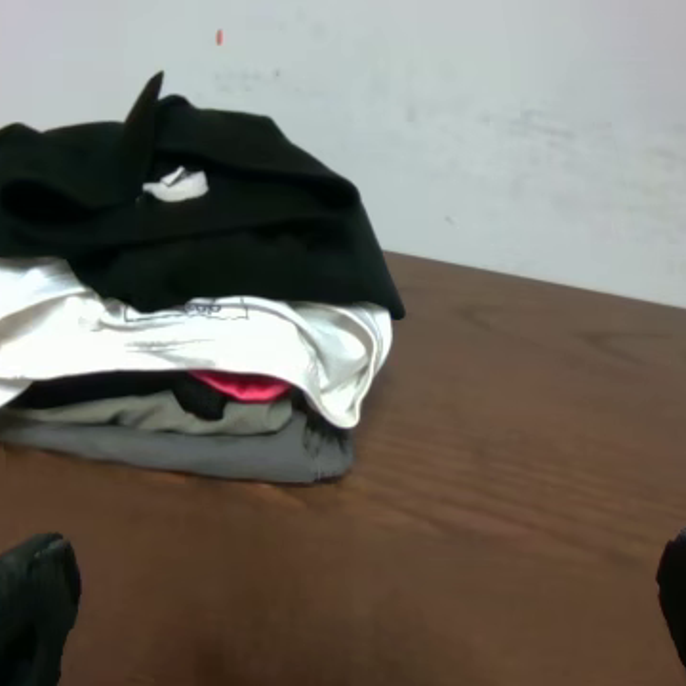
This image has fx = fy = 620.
Prompt: From the fingertips, how far forward (along the gripper axis) is the white garment near (27, 326)?
[A] 12.7 centimetres
[B] 25.0 centimetres
[C] 9.0 centimetres
[D] 17.8 centimetres
Response: [D] 17.8 centimetres

Prompt: How much should the end effector move right or left, up or down, and forward or back to get to the black garment near (39, 197)?
[A] left 14.1 centimetres, up 1.3 centimetres, forward 19.1 centimetres
[B] right 14.1 centimetres, up 1.3 centimetres, forward 19.1 centimetres
Response: [A] left 14.1 centimetres, up 1.3 centimetres, forward 19.1 centimetres

Prompt: Does the white garment near (27, 326) lie left or right of the jaws?
[A] left
[B] right
Response: [A] left

